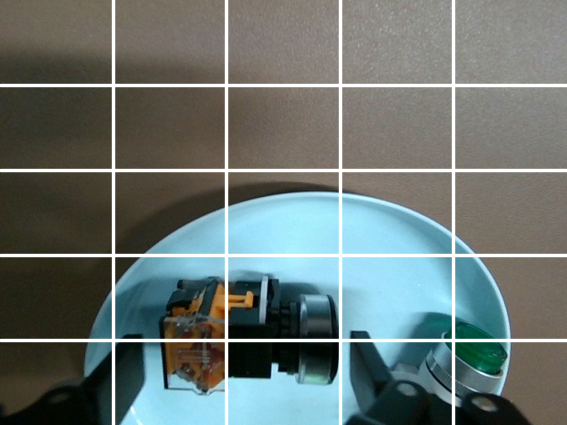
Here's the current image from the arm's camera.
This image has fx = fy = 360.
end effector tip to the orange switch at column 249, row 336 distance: 3.8 centimeters
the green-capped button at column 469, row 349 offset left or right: Right 9.4 centimeters
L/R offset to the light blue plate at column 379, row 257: Right 5.6 centimeters
